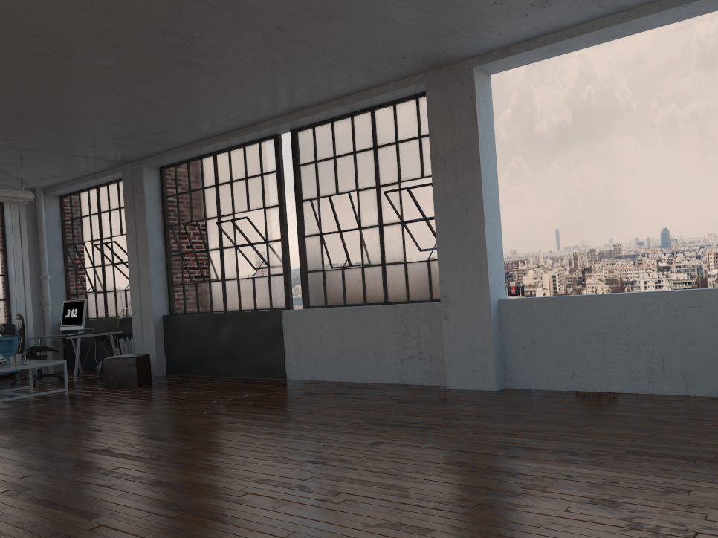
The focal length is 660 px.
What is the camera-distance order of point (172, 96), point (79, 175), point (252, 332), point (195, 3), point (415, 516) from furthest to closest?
1. point (79, 175)
2. point (252, 332)
3. point (172, 96)
4. point (195, 3)
5. point (415, 516)

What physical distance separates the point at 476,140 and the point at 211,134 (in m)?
3.84

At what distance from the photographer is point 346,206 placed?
780cm

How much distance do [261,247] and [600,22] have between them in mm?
4996

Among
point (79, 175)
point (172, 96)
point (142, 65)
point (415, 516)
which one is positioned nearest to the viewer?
point (415, 516)

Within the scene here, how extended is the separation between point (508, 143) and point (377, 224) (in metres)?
29.8

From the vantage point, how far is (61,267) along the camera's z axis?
1194 cm

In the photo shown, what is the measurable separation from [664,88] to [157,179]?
2529 cm

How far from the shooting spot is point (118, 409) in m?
6.91

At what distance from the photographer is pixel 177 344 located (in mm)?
9765

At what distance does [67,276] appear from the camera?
11969mm

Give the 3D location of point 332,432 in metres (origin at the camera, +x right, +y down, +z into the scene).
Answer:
(-0.20, 1.26, 5.01)

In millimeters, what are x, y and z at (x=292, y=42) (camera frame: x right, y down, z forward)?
(-578, -1965, 5785)

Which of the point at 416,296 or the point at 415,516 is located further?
the point at 416,296

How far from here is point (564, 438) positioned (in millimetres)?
4357

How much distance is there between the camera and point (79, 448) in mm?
5077

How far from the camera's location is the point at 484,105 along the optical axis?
21.8ft

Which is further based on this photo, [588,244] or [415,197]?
[588,244]

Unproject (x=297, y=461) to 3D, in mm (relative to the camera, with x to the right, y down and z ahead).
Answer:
(-397, 1243, 4225)

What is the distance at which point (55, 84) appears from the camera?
6.40 metres

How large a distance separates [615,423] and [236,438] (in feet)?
9.20

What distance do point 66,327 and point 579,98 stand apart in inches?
1108

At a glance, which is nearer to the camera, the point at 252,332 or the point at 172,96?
the point at 172,96
